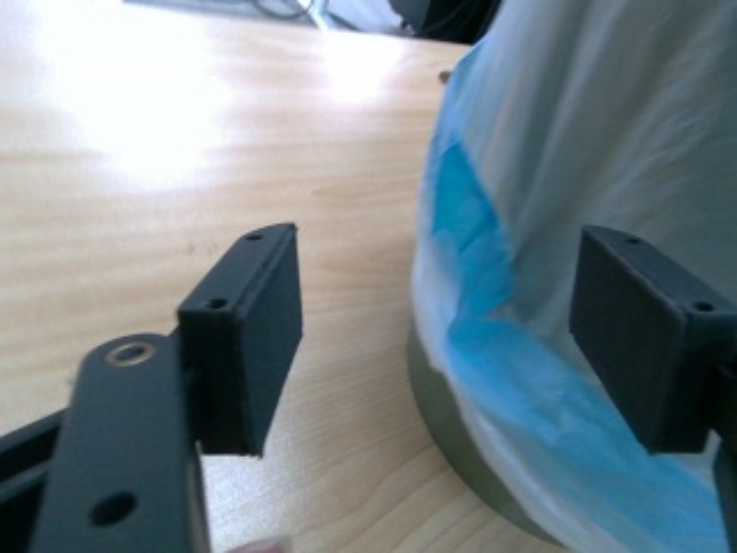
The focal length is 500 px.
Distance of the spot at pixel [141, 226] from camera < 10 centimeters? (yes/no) No
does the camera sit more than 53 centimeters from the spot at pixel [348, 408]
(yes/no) No
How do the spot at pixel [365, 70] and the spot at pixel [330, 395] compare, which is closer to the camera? The spot at pixel [330, 395]
